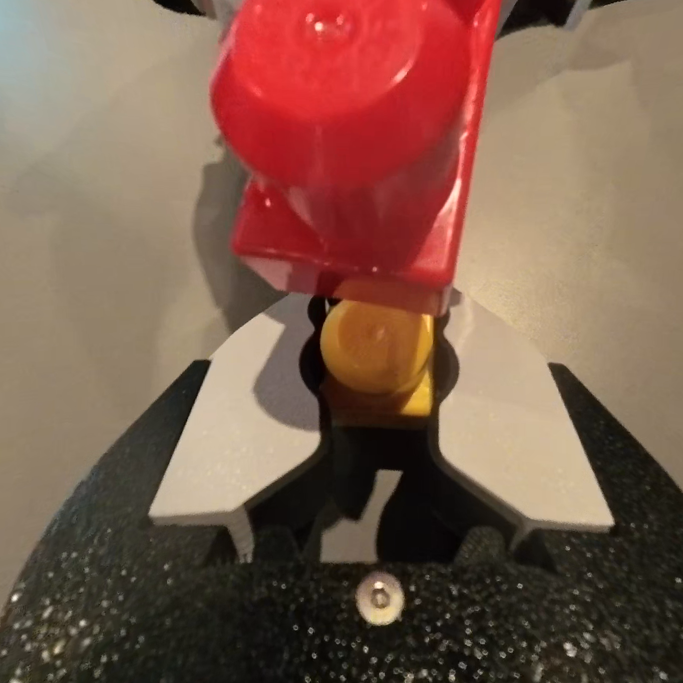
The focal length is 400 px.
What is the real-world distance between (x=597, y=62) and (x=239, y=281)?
0.678 feet

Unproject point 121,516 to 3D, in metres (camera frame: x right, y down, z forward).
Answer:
(-0.033, 0.026, 0.067)

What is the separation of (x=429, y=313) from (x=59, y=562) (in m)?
0.065

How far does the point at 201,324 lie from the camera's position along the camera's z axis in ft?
0.553

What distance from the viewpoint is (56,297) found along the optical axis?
0.597ft

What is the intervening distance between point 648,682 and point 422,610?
0.024 metres

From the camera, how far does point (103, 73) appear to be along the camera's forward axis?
8.83 inches

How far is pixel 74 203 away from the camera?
0.647ft

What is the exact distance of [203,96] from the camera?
0.209 metres

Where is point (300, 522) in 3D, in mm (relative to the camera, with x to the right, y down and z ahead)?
(-7, 32, 77)

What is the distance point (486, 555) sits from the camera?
0.189 ft

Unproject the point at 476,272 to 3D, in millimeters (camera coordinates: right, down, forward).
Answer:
(56, -29, 159)

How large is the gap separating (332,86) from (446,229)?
2.3 cm

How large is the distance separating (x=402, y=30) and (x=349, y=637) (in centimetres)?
6.4

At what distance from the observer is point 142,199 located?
0.632 feet

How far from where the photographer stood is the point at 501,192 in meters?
0.169

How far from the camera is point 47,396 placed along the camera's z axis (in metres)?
0.168
